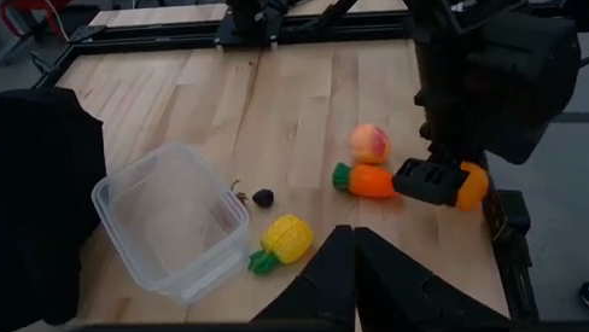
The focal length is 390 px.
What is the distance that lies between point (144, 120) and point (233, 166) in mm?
205

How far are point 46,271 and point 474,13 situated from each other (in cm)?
45.3

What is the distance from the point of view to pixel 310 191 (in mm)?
517

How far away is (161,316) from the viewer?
425mm

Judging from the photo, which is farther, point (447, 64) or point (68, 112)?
point (68, 112)

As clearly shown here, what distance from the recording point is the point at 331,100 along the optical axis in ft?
2.104

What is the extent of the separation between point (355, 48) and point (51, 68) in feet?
1.935

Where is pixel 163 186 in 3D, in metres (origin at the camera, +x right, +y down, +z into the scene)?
(-0.160, 0.026, 0.491)

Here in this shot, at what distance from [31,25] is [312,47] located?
123.36 inches

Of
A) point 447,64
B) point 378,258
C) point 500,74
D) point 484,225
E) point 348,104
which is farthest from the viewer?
point 348,104

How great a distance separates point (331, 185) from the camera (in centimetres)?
52.0

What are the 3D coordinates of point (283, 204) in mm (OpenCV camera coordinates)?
(-14, 51, 509)

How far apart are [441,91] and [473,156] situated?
0.471 feet

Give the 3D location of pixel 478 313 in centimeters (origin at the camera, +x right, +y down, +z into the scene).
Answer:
(2.9, 2.4, 6.0)

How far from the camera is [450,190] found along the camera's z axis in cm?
37.4

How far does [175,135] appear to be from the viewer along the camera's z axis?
630 mm

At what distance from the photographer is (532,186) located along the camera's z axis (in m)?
1.480

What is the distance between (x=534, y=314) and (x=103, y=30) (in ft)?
3.073

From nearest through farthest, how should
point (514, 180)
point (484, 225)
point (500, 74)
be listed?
point (500, 74) → point (484, 225) → point (514, 180)

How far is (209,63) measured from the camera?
762mm

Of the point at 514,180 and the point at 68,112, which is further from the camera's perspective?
the point at 514,180

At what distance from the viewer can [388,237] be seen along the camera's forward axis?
1.492 feet
